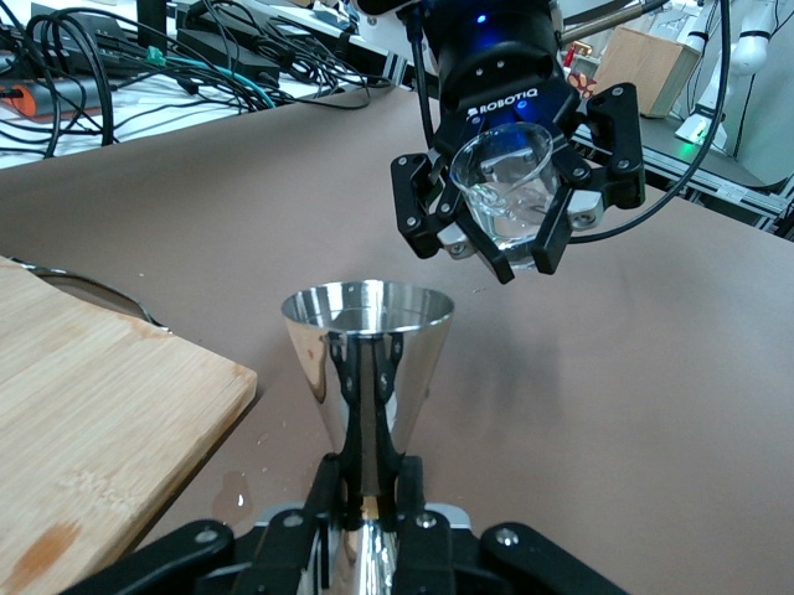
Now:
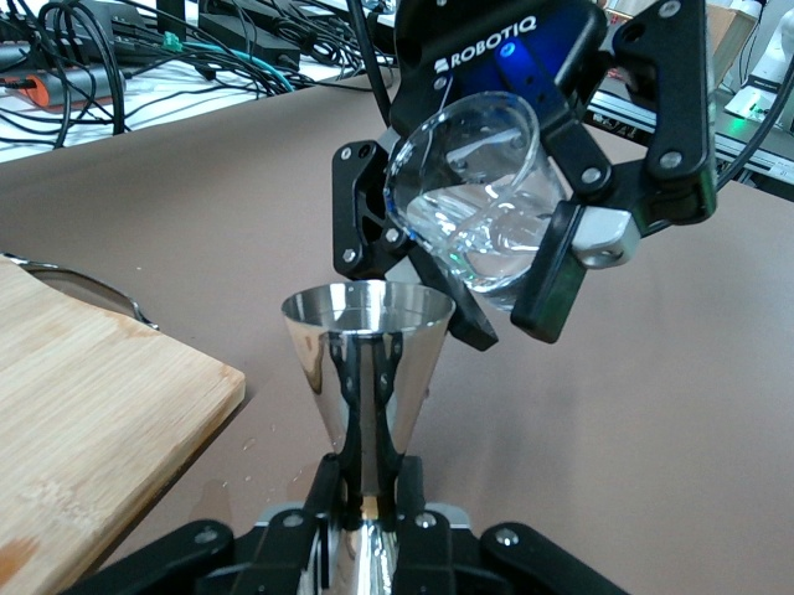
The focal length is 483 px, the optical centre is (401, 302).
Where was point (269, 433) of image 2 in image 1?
[281, 428]
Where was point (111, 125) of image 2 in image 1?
[99, 136]
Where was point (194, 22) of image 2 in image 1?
[174, 37]
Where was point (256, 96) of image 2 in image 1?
[238, 111]
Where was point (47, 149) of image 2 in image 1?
[37, 158]
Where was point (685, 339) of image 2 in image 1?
[652, 342]
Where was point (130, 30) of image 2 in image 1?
[114, 43]
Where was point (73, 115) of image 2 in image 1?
[62, 126]
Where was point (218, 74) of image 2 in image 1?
[201, 89]
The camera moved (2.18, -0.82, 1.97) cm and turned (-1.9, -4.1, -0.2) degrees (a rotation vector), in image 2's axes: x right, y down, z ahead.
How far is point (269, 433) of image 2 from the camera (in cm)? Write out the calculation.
Match in image 1: (281, 428)
Lens distortion: small
Without the rotation = (281, 428) rotated by (1.9, 4.1, 0.2) degrees = (318, 409)
Shift in x = 318 - 269 = 49 px
Pixels from centre = 318 - 401 = -83 px
Depth = (focal length · move right - pixels from centre · move ahead) / shift = (483 · 2.18 - (-83) · 1.97) / 49 = (1052.94 - (-163.51)) / 49 = 1216.45 / 49 = 24.8 cm
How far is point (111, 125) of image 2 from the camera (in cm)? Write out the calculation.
Match in image 1: (99, 136)
Lens distortion: small
Without the rotation = (99, 136) rotated by (1.9, 4.1, 0.2) degrees = (142, 124)
Shift in x = 142 - 111 = 31 px
Pixels from centre = 142 - 401 = -259 px
Depth = (focal length · move right - pixels from centre · move ahead) / shift = (483 · 2.18 - (-259) · 1.97) / 31 = (1052.94 - (-510.23)) / 31 = 1563.17 / 31 = 50.4 cm
